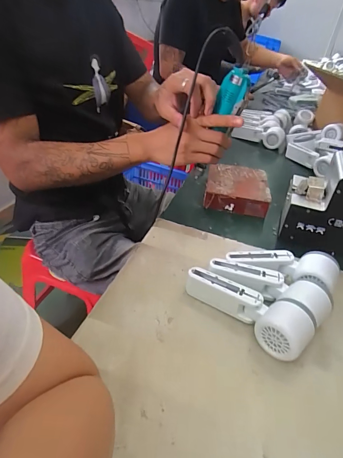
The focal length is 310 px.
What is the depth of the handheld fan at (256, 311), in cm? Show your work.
Edge pixels: (193, 267), (305, 348)
Actual span ≈ 18.1 cm
Span in the image = √((305 − 193)² + (348 − 267)²) = 138 px
Depth = focal length × actual span ÷ span in the image = 310 × 18.1 ÷ 138 = 40.7 cm
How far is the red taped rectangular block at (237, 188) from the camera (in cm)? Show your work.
Edge pixels: (205, 185), (271, 197)
Actual span ≈ 14.8 cm
Span in the image = √((271 − 205)² + (197 − 185)²) = 67 px
Depth = focal length × actual span ÷ span in the image = 310 × 14.8 ÷ 67 = 68.5 cm
